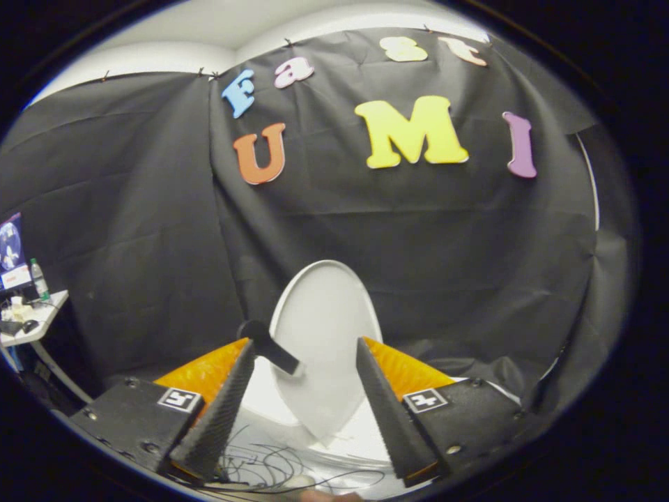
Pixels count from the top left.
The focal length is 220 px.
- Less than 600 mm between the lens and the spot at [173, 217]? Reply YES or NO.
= NO.
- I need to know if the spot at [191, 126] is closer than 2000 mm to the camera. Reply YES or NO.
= YES.
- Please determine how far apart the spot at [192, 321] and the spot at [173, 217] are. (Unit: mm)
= 698
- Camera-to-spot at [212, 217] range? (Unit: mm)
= 1164
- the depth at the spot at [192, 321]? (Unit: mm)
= 1064
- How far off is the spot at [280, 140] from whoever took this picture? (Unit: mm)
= 1005
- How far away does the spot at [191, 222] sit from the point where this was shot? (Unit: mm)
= 1065
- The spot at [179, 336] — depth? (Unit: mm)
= 990
